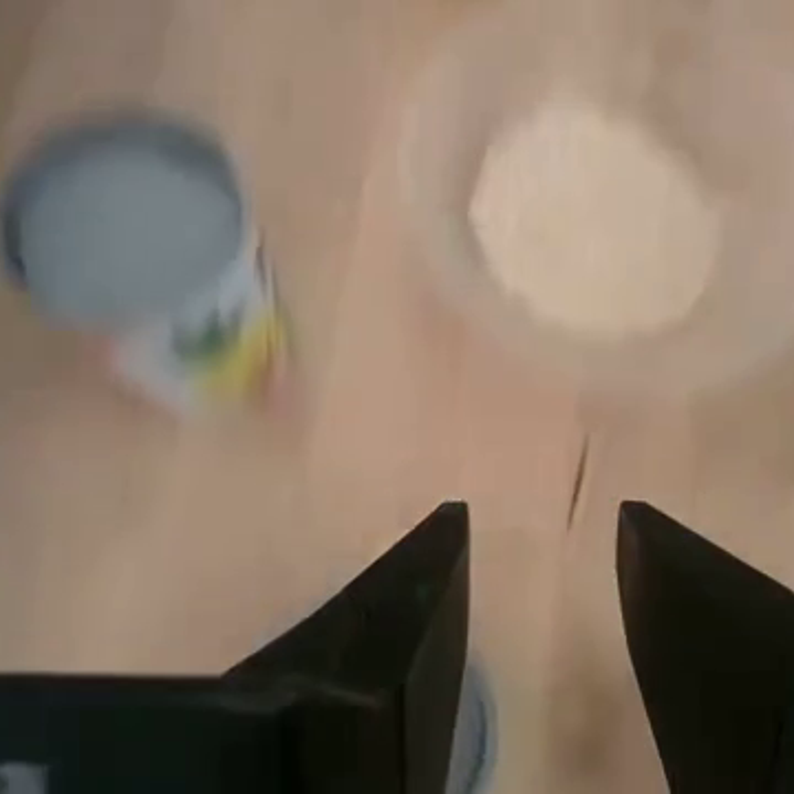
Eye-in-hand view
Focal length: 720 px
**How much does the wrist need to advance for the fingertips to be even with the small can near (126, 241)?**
3.3 inches.

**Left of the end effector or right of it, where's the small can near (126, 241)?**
Left, judging by the image.

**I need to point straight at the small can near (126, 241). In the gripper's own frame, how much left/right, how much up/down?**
The gripper should go 3.9 inches to the left and 1.3 inches up.

